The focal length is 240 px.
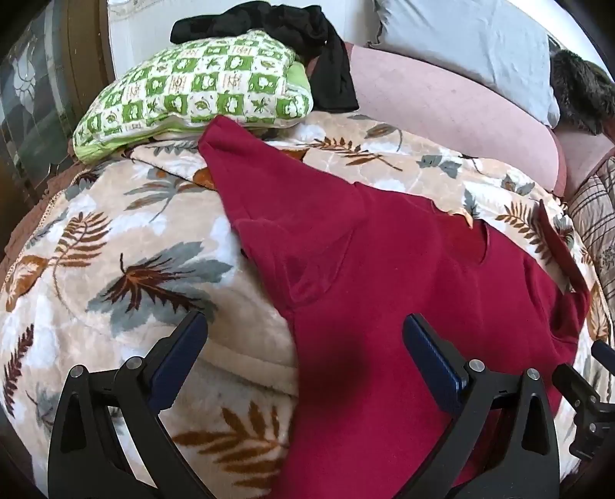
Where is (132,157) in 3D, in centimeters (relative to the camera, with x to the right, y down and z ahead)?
(-33.2, -18.3, 34.2)

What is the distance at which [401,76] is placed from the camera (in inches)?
14.16

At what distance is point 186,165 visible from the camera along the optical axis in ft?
1.017

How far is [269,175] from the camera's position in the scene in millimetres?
294

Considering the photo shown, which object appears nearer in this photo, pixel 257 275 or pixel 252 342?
pixel 252 342

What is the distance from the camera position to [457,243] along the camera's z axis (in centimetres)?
24.7

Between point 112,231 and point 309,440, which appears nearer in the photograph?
point 309,440

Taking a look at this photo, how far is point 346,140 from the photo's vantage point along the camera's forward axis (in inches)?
16.23

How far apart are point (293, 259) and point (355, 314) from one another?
0.064 m

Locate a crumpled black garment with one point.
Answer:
[277, 27]

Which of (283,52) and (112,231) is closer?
(112,231)

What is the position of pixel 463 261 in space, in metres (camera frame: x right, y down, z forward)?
(0.184, 0.010, 0.231)

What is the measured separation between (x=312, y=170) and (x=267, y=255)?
14.8cm

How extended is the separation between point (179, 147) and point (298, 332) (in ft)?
1.189

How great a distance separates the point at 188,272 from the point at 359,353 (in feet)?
0.570

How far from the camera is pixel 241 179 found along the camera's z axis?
29.2cm

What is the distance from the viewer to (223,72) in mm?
278

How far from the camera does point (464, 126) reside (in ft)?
1.203

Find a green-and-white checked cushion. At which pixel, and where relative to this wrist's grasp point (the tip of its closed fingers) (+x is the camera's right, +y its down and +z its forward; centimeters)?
(200,91), offset (-16.3, -28.6, 15.2)
